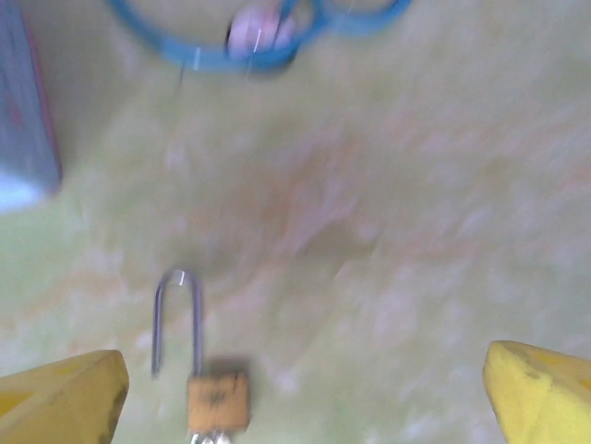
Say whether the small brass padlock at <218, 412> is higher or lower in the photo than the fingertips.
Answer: The small brass padlock at <218, 412> is lower in the photo.
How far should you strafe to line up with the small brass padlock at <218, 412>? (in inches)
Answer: Roughly 1.6 in left.
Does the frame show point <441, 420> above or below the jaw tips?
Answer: In the frame, point <441, 420> is below the jaw tips.
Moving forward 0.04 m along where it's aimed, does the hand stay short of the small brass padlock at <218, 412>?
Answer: Yes
